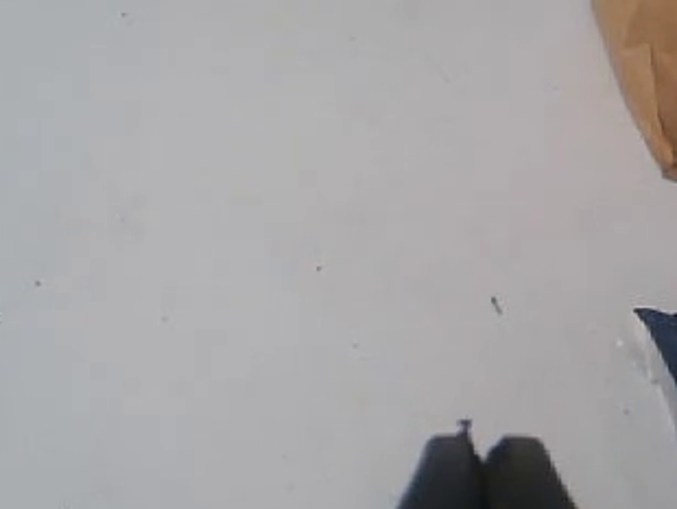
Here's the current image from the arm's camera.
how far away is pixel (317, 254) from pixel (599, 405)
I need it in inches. approximately 3.9 inches
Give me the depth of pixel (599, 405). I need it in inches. approximately 11.5 inches
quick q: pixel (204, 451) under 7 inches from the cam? nope
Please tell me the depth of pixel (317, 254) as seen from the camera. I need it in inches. approximately 13.2 inches
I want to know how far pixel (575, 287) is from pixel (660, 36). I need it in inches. approximately 4.1 inches
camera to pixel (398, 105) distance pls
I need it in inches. approximately 15.5 inches
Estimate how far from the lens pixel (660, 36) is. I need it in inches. approximately 14.4 inches
